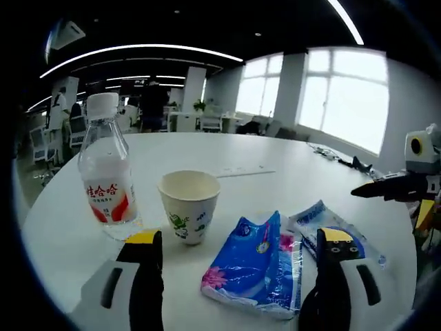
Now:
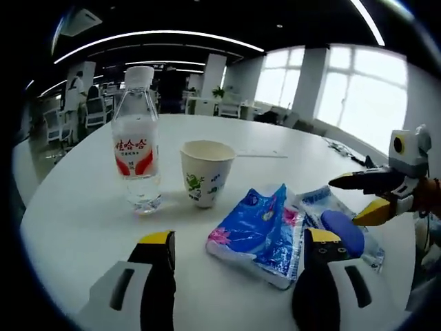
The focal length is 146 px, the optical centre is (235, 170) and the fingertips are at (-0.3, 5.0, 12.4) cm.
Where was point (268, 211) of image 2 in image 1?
[262, 242]
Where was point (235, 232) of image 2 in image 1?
[230, 270]
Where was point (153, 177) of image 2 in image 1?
[133, 221]
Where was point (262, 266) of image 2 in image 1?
[264, 307]
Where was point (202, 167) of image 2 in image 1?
[185, 207]
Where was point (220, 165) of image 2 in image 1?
[205, 204]
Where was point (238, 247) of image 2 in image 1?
[235, 287]
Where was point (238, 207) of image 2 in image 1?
[230, 239]
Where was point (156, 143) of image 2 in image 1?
[129, 184]
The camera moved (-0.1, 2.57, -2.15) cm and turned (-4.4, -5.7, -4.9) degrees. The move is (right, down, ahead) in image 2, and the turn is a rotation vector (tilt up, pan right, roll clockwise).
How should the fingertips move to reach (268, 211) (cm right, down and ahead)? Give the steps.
Same point in image 1: (262, 242)
Lens distortion: too large to triangulate
Depth ~ 19.3 cm
Right of the camera ~ 4.5 cm
Down from the camera ~ 5.6 cm
Offset = (right, down, depth) - fingertips = (4.5, 5.6, 19.3) - (-0.3, 5.0, 12.4) = (4.8, 0.6, 6.9) cm
If I closed now, would that point be between the fingertips? no
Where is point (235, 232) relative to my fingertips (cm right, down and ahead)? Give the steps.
Same point in image 1: (230, 270)
Lens distortion: too large to triangulate
Depth ~ 16.1 cm
Right of the camera ~ 0.0 cm
Down from the camera ~ 7.3 cm
Offset = (right, down, depth) - fingertips = (0.0, 7.3, 16.1) - (-0.3, 5.0, 12.4) = (0.3, 2.3, 3.7) cm
If I closed now, would that point be between the fingertips? no
